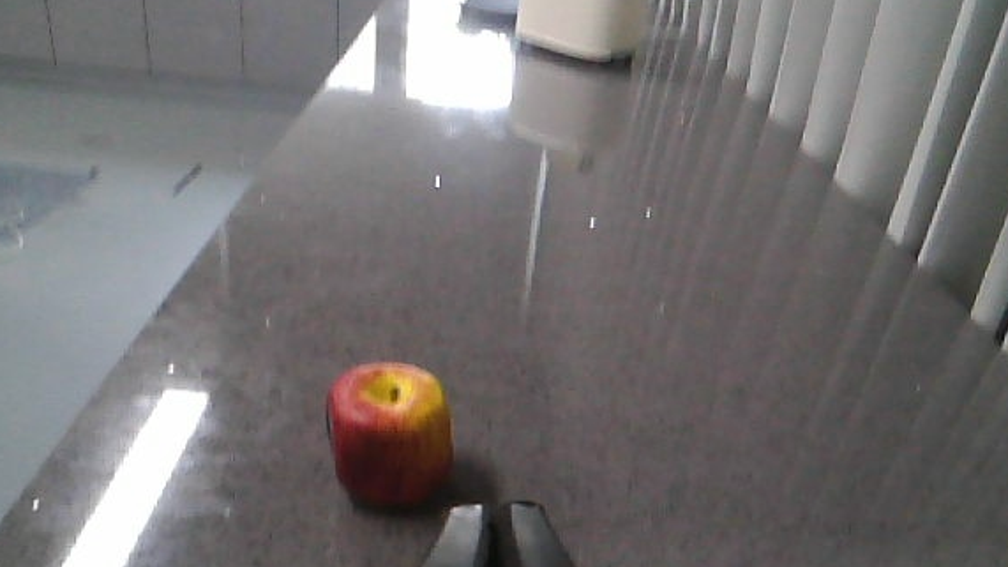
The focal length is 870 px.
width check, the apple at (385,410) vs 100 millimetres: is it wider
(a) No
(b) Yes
a
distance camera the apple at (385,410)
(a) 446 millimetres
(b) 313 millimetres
a
